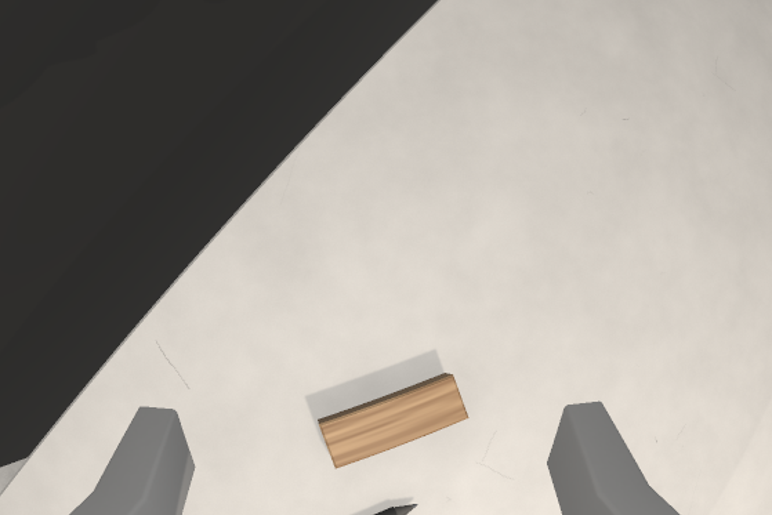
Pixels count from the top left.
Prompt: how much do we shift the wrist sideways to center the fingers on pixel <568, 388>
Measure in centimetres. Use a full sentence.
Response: To line the gripper up with pixel <568, 388>, it needs to move 13.8 centimetres to the right.

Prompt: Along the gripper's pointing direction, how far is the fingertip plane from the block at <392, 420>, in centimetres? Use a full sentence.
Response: The approach depth from the fingertips to the block at <392, 420> is about 16.0 centimetres.

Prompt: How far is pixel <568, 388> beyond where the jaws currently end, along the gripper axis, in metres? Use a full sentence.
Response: Pixel <568, 388> lies ahead of the gripper tips, along the gripper axis, by 0.195 metres.

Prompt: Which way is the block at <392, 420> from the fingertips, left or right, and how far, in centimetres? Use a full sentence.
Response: Taken left-right from the claw, the block at <392, 420> is located 1.6 centimetres to the right.

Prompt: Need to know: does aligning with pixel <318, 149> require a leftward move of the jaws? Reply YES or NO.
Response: YES

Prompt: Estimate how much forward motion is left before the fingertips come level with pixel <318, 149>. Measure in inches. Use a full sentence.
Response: Looking down the gripper's axis, the fingertips are behind pixel <318, 149> by 11.2 inches.

